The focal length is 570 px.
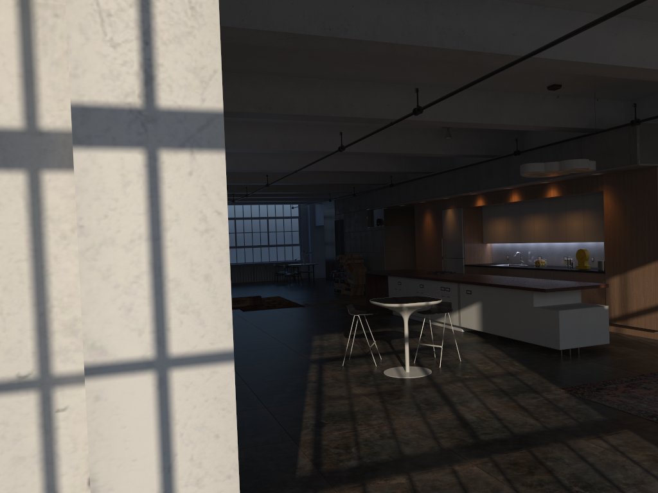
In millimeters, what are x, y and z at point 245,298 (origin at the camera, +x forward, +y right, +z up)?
(18027, -3423, -1245)

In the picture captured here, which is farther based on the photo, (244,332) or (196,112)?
(244,332)

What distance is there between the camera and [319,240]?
89.4 ft

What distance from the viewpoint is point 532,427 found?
201 inches

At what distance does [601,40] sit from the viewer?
587 cm

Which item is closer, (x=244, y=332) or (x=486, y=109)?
(x=486, y=109)

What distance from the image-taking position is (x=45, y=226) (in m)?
1.62

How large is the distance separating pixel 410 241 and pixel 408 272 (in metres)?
4.62

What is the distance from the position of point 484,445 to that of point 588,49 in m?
4.06

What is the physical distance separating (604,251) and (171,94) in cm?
1031

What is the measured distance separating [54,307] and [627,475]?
12.9 ft

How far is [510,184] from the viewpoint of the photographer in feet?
37.3

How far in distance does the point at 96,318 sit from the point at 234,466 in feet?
1.93

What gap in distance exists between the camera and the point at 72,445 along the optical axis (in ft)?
5.44

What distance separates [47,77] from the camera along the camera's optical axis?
1.62 m

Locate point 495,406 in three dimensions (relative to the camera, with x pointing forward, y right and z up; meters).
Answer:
(5.79, 1.44, -1.50)

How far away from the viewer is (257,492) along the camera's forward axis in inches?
157

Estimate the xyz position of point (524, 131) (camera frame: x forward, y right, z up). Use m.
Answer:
(12.32, 3.70, 2.77)

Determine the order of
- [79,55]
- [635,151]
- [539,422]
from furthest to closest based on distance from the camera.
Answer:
[635,151] > [539,422] > [79,55]

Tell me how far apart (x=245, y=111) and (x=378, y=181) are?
1040 cm

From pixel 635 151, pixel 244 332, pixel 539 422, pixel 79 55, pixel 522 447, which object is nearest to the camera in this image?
pixel 79 55

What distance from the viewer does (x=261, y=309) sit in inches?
588

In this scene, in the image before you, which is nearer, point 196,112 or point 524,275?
point 196,112
